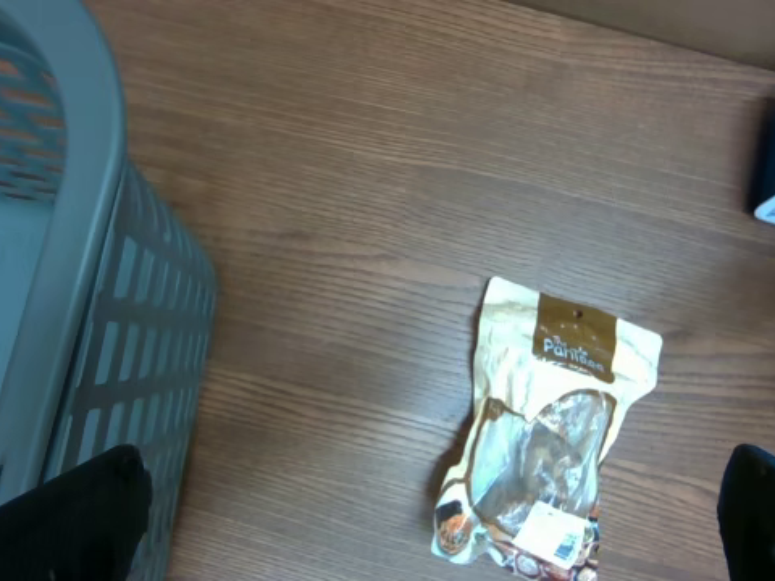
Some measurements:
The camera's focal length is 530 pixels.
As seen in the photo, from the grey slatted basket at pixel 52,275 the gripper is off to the right.
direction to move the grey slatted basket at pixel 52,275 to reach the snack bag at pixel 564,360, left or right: right
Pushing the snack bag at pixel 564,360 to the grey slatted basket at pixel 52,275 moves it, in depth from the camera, closer
